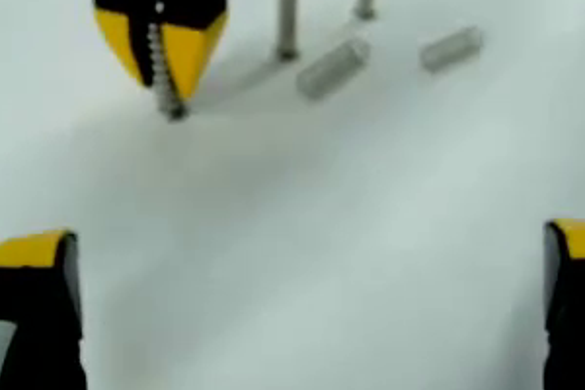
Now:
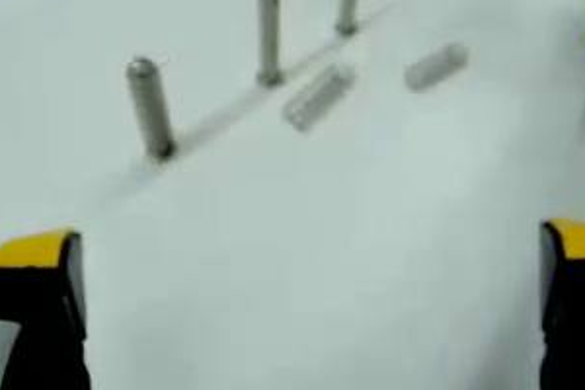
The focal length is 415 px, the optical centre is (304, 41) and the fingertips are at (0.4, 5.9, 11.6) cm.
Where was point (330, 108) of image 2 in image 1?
[345, 82]
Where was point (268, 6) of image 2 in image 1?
out of view
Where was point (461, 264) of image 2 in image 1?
[470, 243]
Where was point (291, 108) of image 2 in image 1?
[305, 79]
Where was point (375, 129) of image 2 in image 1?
[388, 104]
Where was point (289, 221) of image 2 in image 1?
[296, 186]
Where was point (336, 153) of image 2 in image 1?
[348, 126]
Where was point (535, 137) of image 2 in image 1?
[549, 121]
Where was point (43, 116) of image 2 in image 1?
[57, 84]
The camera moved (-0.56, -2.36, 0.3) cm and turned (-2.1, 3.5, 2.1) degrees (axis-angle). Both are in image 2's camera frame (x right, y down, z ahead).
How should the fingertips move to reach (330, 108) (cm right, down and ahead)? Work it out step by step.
Match in image 1: (345, 82)
Lens distortion: small
Corrected for the turn = (345, 82) rotated by (2.1, -3.5, -2.1) degrees = (321, 65)
Shift in y = 65 - 108 = -43 px
Pixels from centre = 65 - 41 = 24 px
Depth = (focal length * move down - pixels from centre * move ahead) / shift = (415 * (-2.36) - 24 * 0.3) / (-43) = (-979.4 - 7.2) / (-43) = -986.6 / (-43) = 22.9 cm
Right of the camera = (x - centre x) * depth / focal length = (330 - 304) * 22.9 / 415 = 1.4 cm
Down from the camera = (y - centre y) * depth / focal length = (108 - 41) * 22.9 / 415 = 3.7 cm
Offset = (right, down, depth) - fingertips = (1.4, 3.7, 22.9) - (0.4, 5.9, 11.6) = (1.0, -2.2, 11.3) cm
Between the fingers? no
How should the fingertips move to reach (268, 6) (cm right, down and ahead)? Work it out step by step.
Match in image 1: out of view, so can't triangulate
Estimated depth ≈ 22.3 cm
Right of the camera = (x - centre x) * depth / focal length = (268 - 304) * 22.3 / 415 = -1.9 cm
Down from the camera = (y - centre y) * depth / focal length = (6 - 41) * 22.3 / 415 = -1.9 cm
Offset = (right, down, depth) - fingertips = (-1.9, -1.9, 22.3) - (0.4, 5.9, 11.6) = (-2.3, -7.8, 10.7) cm
Between the fingers? no
